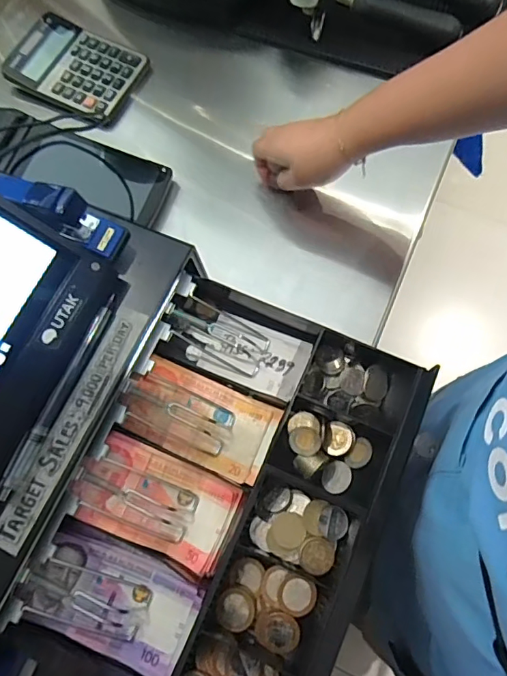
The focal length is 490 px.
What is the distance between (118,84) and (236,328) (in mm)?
352

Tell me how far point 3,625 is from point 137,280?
0.879 ft

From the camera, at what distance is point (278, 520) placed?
37.7 cm

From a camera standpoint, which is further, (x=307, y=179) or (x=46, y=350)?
(x=307, y=179)

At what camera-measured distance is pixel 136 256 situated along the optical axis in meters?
0.414

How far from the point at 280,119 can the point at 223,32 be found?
5.92 inches

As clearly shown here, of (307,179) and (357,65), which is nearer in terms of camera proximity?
(307,179)

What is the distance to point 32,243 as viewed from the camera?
0.369 m

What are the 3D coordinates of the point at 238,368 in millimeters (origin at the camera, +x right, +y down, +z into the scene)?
(-13, 27, 441)

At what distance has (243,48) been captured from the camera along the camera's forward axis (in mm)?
635

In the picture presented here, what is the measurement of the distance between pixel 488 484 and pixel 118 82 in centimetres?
57.8

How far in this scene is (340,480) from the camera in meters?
0.393

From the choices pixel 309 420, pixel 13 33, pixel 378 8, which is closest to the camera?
pixel 309 420

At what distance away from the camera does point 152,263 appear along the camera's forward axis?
0.417 metres

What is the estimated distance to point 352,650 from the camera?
43.33 inches

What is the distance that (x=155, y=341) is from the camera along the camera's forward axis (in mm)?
410

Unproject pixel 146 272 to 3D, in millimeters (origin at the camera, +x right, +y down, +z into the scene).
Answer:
(-88, -55, 413)

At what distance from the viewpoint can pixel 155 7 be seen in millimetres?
632

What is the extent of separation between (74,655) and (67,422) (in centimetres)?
17.8

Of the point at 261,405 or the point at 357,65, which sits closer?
the point at 261,405

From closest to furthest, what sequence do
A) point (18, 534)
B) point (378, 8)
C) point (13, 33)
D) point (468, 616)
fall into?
point (468, 616), point (18, 534), point (378, 8), point (13, 33)

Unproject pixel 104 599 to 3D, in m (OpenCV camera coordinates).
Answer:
(-0.116, 0.204, 0.392)

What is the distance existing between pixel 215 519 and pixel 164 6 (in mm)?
612
